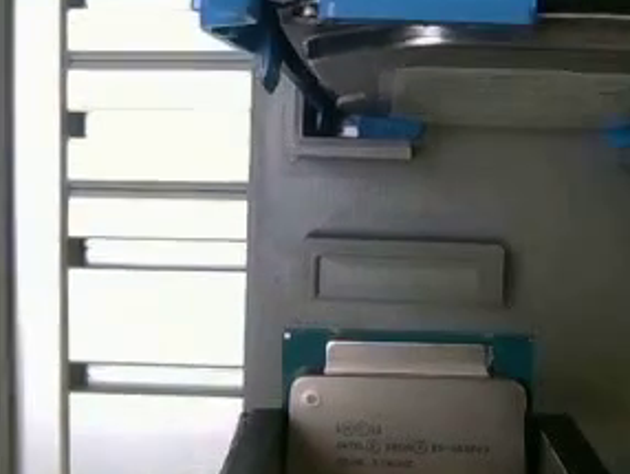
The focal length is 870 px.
<question>Can you tell how far the cpu seen at x=406, y=468 is from the camera?</question>
<answer>141 millimetres</answer>
